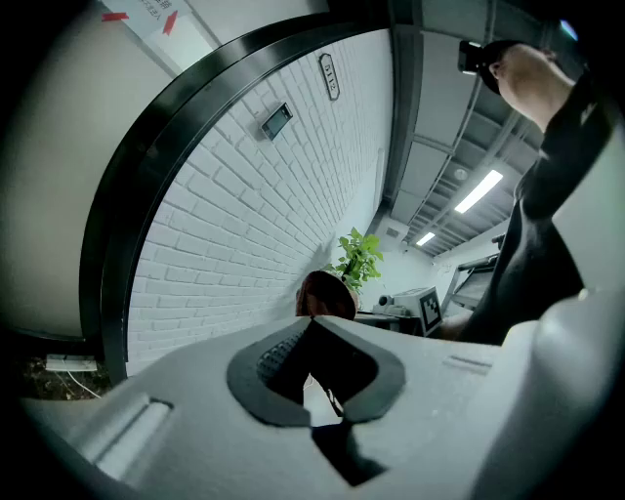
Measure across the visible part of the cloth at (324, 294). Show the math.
Actual size ≈ 6.5 cm
Edge pixels: (297, 293), (352, 296)
Apparent size = sqrt((352 - 297)^2 + (296 - 293)^2) = 55 px
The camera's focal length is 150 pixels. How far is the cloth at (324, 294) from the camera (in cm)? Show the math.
Depth = focal length * actual size / apparent size = 150 * 6.5 / 55 = 17.7 cm
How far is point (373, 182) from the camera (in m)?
2.137
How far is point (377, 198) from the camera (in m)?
2.764
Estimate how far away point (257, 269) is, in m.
0.787
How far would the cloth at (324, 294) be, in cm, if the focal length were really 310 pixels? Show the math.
Depth = focal length * actual size / apparent size = 310 * 6.5 / 55 = 36.6 cm
